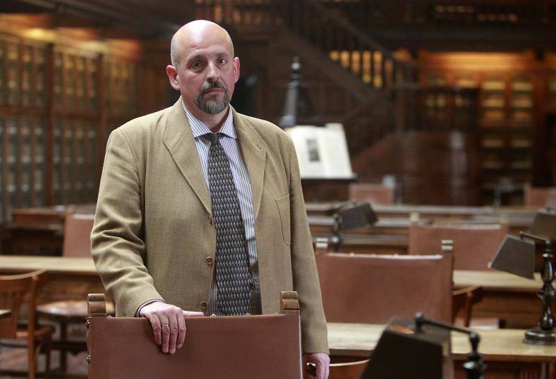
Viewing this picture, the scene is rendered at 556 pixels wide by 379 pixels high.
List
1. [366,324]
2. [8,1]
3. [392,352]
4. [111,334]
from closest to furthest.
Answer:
[392,352], [111,334], [366,324], [8,1]

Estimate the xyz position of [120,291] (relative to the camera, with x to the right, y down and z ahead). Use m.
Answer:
(-0.38, 0.25, 4.47)

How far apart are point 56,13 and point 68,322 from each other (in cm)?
983

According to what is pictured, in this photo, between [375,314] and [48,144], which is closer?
[375,314]

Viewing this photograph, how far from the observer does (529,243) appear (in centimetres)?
688

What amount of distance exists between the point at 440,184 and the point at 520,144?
6071 millimetres

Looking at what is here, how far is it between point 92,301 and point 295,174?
4.10ft

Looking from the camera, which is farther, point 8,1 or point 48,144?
point 48,144

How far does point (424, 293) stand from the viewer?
7.91 metres

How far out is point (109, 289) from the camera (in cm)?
454

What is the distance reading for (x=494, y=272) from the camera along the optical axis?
10508 mm

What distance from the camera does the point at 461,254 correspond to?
36.0 feet

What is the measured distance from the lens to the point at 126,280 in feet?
14.7

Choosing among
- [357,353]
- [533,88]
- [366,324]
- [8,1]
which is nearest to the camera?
[357,353]

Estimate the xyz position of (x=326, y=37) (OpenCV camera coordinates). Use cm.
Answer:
(84, -259, 3131)

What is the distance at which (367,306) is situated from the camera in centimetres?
805

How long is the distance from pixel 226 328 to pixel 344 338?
8.09 feet

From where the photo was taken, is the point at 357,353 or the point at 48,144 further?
the point at 48,144

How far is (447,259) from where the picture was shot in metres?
7.82

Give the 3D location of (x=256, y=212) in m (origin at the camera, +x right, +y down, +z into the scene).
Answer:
(-0.06, 0.06, 4.90)

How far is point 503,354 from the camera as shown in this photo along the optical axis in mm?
6316

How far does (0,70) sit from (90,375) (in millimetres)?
17170

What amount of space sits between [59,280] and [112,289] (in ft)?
19.2
